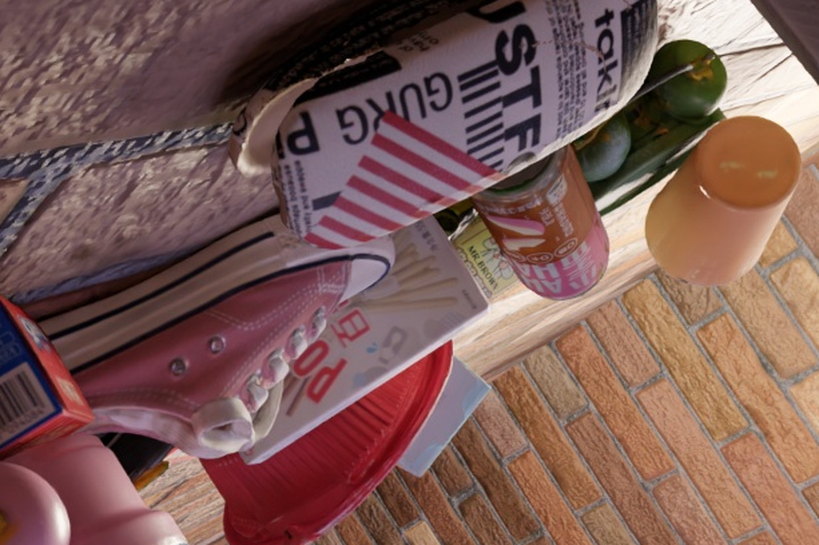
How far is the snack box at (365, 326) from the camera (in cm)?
66.1
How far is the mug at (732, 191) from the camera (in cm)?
74.6
